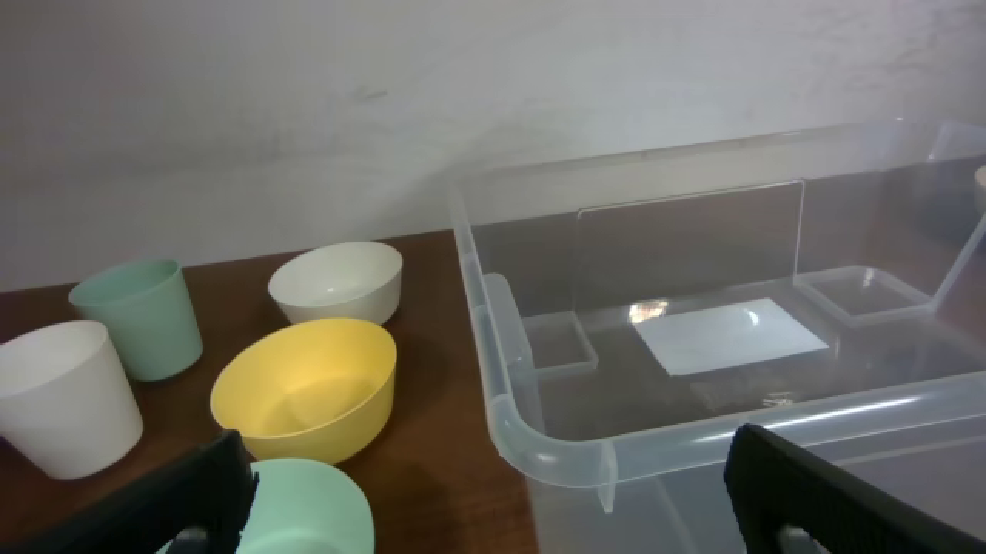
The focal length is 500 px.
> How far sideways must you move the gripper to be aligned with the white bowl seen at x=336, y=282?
Something like 15.8 centimeters left.
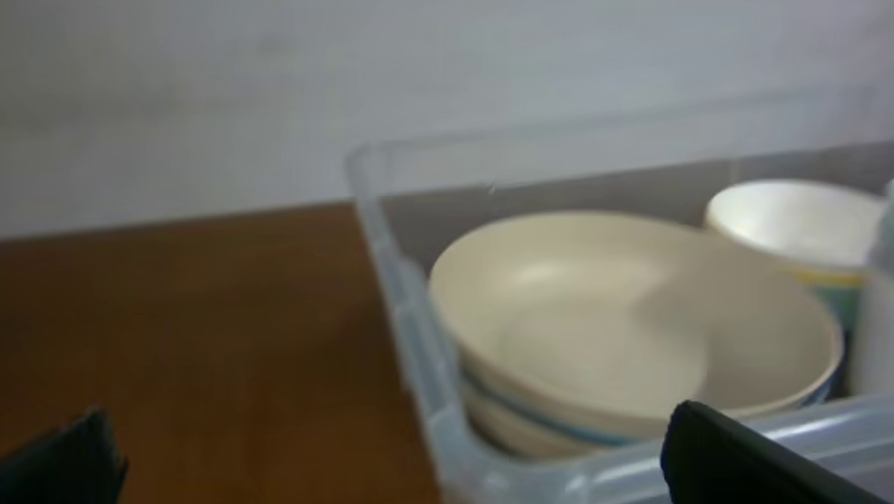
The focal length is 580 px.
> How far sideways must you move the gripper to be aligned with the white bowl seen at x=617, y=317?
Something like 14.1 centimeters right.
